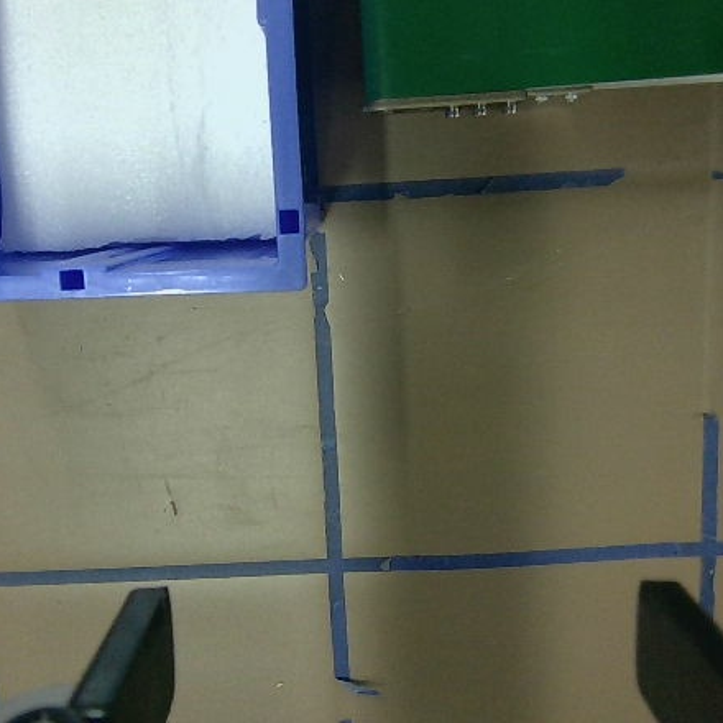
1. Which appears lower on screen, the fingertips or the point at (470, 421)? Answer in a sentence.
In the photo, the fingertips appear lower than the point at (470, 421).
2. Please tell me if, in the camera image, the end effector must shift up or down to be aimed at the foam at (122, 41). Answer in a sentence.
Go up to aim at the foam at (122, 41).
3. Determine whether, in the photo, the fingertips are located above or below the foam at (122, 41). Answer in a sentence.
In the photo, the fingertips are below the foam at (122, 41).
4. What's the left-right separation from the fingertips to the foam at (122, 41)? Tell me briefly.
Best guess: 133 mm left.
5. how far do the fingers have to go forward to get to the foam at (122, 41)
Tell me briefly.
Around 277 mm to go.
